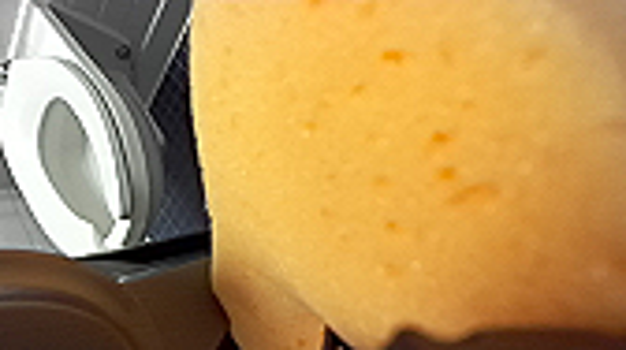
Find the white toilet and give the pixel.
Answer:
(27, 121)

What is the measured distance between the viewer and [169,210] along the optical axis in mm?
1179

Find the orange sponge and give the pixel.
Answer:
[419, 169]
